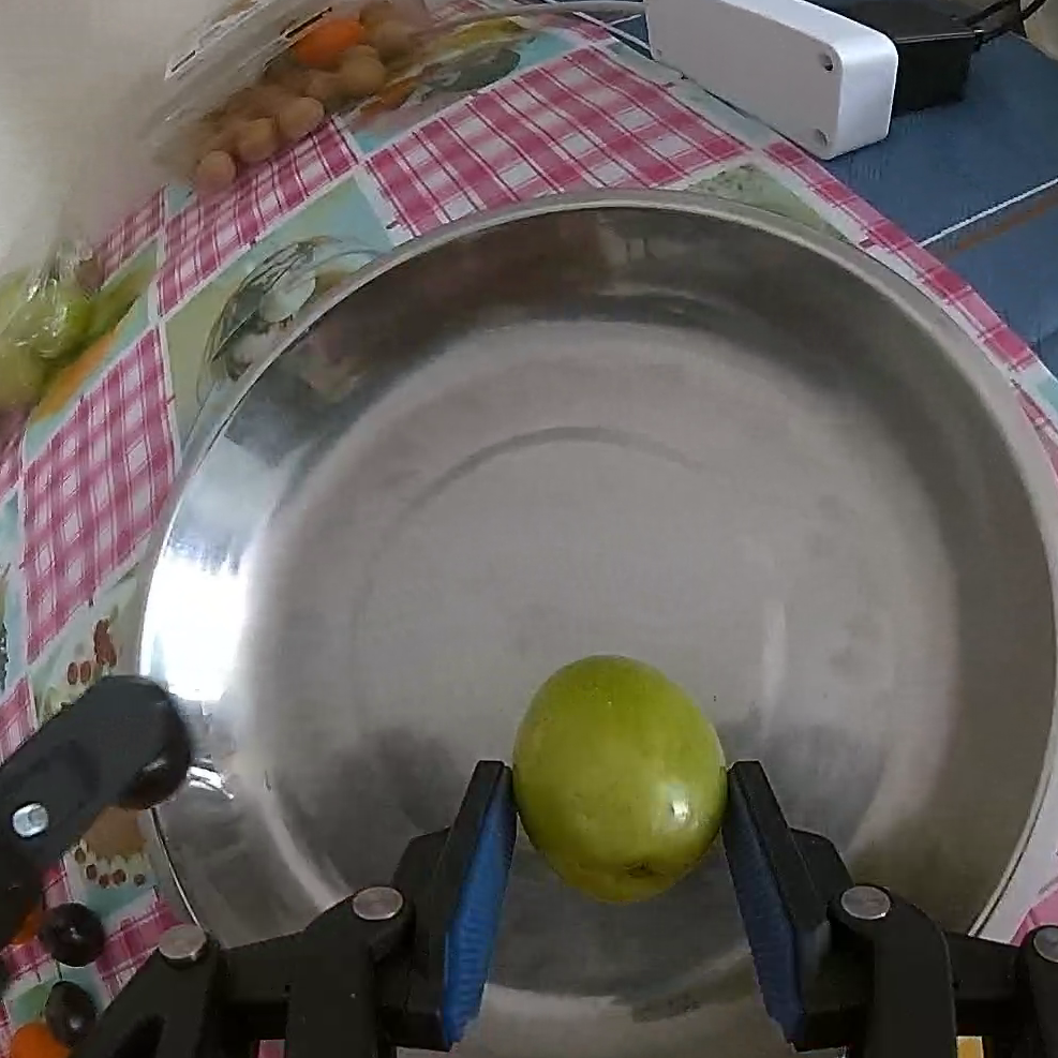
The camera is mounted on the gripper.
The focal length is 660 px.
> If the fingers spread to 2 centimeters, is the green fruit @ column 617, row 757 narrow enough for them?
nope
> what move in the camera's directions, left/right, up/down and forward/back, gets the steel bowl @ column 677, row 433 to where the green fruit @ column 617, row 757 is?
left: 1.6 centimeters / down: 6.9 centimeters / back: 5.9 centimeters
